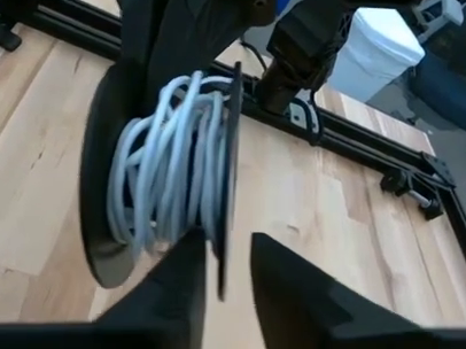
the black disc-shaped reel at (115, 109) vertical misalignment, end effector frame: Up: 3.8 cm.
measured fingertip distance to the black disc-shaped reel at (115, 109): 5.2 cm.
